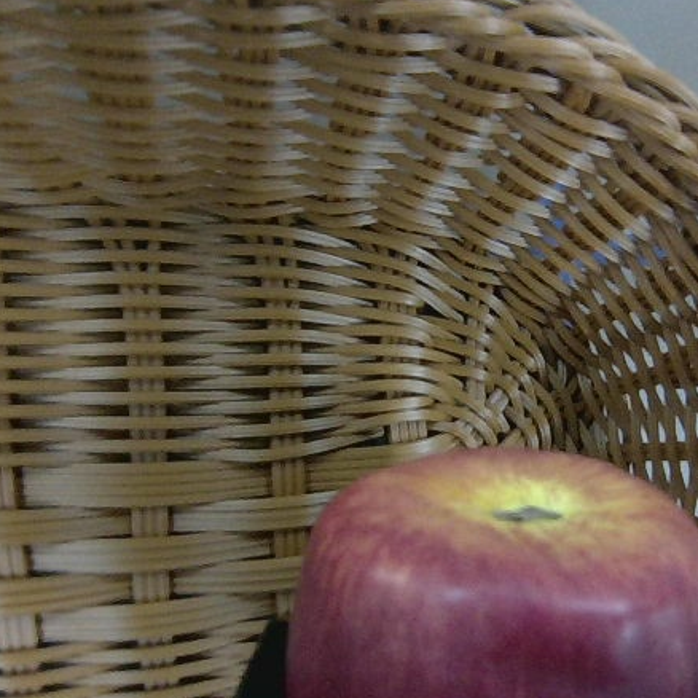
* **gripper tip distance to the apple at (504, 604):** 3 centimetres
